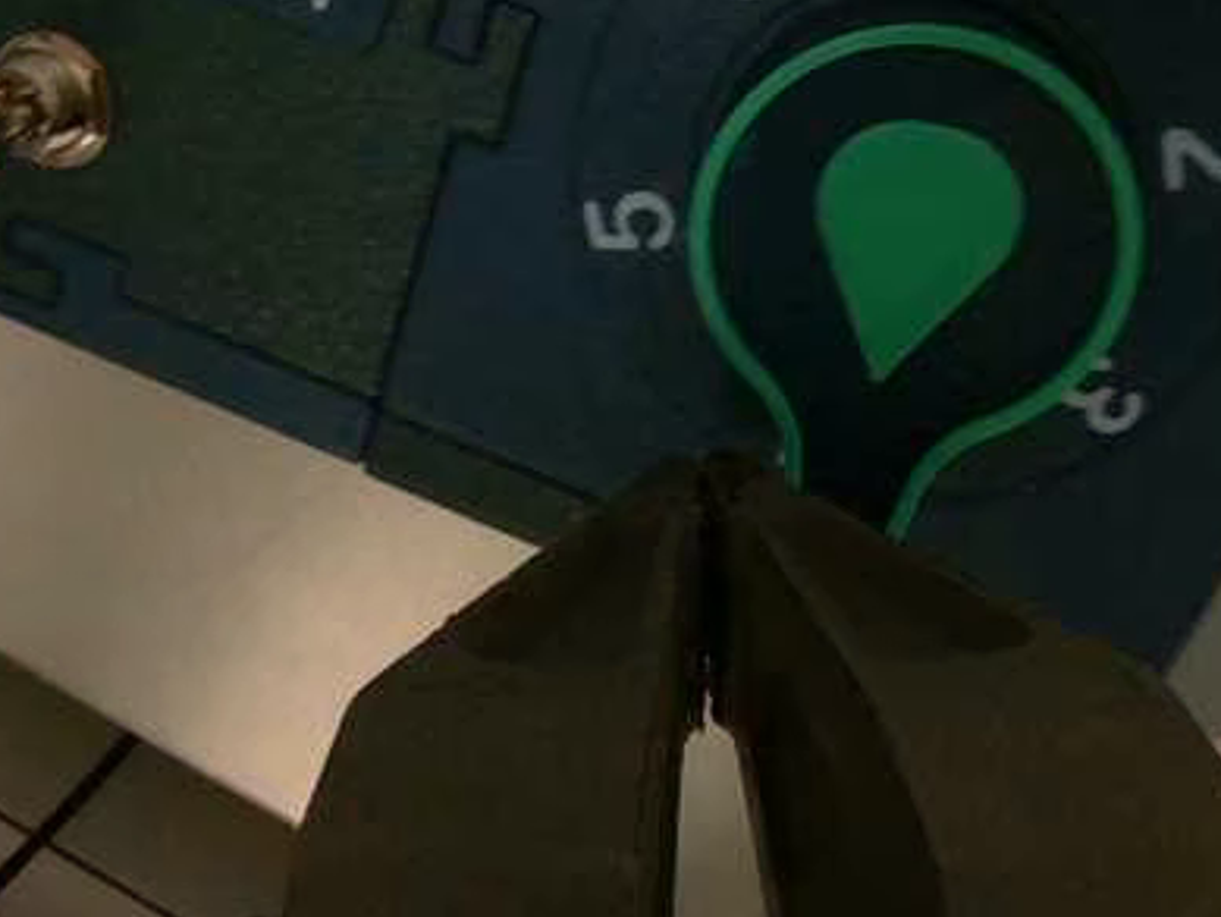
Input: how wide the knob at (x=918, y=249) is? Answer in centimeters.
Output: I'd estimate 4.1 centimeters.
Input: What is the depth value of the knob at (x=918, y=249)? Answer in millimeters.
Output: Estimated at 123 millimeters.
